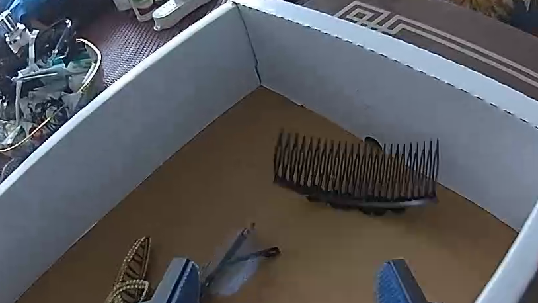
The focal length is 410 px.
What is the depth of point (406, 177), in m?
0.30
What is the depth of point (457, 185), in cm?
27.9
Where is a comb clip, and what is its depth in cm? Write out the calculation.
Location: (358, 173)
Edge pixels: (273, 169), (437, 179)
Size in the image = √((437 - 273)² + (179 - 169)²) = 164 px
Physical size ≈ 13.4 cm
Distance from the camera = focal length · physical size / size in the image = 410 · 13.4 / 164 = 33.5 cm
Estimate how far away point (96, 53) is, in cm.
59.1
